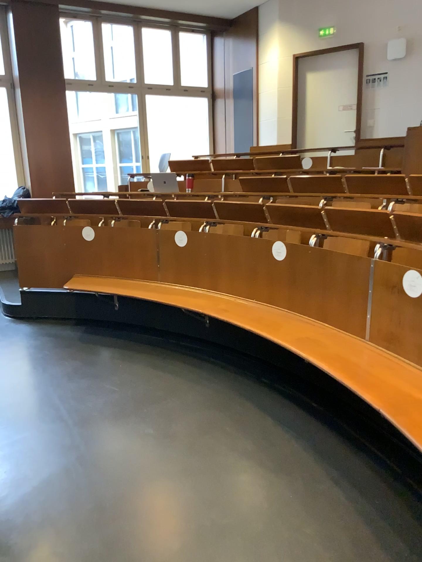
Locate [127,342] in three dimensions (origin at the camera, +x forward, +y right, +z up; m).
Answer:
(4.17, -0.74, -0.60)

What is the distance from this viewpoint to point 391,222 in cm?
267

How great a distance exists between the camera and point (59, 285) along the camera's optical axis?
4855mm

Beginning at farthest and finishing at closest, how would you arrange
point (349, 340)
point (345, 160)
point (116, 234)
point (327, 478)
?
1. point (345, 160)
2. point (116, 234)
3. point (349, 340)
4. point (327, 478)

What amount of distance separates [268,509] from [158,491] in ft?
1.73

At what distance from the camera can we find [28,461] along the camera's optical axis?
2502 mm

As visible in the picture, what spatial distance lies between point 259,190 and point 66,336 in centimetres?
230

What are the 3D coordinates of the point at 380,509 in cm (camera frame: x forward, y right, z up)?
(208, 76, -104)

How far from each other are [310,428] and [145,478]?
1.00 meters

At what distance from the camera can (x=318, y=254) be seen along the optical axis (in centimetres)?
304

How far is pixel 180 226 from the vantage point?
4.09 meters

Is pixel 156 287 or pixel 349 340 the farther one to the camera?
pixel 156 287

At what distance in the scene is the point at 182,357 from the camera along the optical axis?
3.82m

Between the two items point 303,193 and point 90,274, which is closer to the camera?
point 303,193

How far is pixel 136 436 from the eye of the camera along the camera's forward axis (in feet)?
8.84

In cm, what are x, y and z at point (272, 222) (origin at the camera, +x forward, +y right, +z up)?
(356, 47, 40)

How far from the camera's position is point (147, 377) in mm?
3467

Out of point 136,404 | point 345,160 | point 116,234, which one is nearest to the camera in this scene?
point 136,404

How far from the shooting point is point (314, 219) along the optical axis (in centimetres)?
325

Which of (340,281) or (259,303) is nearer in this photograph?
(340,281)

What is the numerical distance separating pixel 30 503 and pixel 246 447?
3.64ft

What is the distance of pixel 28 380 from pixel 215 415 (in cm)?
149

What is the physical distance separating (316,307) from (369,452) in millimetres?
978
